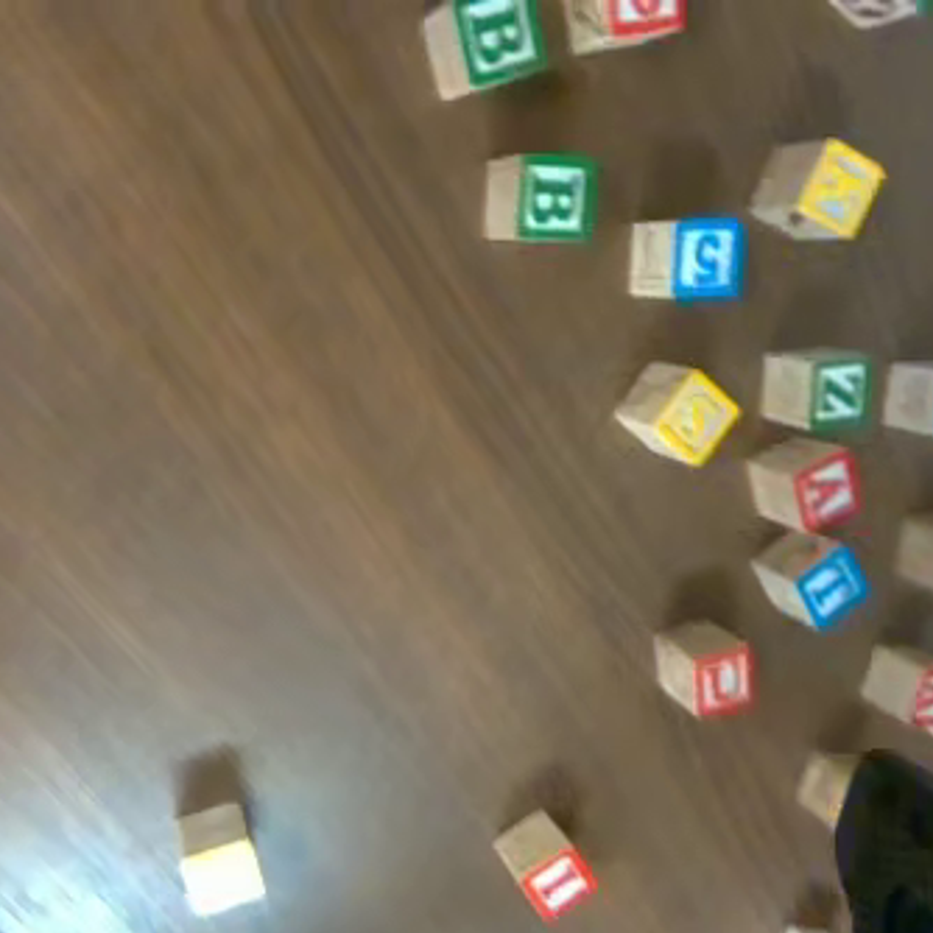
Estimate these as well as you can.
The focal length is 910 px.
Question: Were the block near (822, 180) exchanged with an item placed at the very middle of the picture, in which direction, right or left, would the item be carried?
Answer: right

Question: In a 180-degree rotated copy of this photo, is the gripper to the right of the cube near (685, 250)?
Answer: yes

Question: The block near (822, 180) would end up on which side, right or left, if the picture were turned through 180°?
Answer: left

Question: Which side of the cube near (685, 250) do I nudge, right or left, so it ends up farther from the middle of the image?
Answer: left

